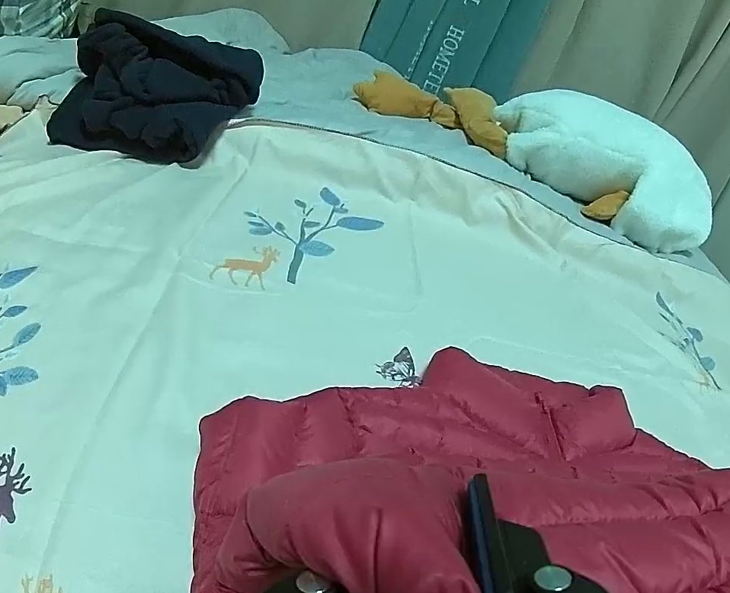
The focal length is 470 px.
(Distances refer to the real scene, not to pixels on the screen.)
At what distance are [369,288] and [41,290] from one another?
319 millimetres

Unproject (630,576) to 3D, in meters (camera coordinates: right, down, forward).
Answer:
(0.070, 0.074, 0.095)

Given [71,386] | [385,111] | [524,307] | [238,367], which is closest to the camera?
[71,386]

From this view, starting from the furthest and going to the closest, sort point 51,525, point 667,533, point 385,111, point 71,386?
1. point 385,111
2. point 71,386
3. point 51,525
4. point 667,533

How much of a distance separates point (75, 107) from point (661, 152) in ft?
3.23

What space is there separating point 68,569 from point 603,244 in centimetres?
80.1

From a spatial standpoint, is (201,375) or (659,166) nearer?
(201,375)

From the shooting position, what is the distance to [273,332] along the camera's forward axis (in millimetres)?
381

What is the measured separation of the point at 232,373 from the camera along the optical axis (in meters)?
0.33

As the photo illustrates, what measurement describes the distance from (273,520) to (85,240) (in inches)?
16.80

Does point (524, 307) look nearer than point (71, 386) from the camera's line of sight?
No

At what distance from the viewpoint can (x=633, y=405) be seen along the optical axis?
0.44m

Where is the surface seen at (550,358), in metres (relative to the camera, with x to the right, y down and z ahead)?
(0.195, 0.063, 0.466)

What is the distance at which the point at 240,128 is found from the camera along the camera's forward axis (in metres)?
0.64

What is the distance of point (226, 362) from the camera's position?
33.8 centimetres

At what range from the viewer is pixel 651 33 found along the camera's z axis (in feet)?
3.51

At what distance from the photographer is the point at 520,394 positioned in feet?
1.17

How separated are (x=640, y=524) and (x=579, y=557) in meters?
0.03

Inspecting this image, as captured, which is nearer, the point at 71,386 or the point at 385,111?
the point at 71,386

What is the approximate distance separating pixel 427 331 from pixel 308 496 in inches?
13.92

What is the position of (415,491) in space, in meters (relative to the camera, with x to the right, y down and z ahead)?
(0.010, 0.042, 0.096)

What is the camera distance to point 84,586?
0.577 feet

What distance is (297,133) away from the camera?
0.65 meters
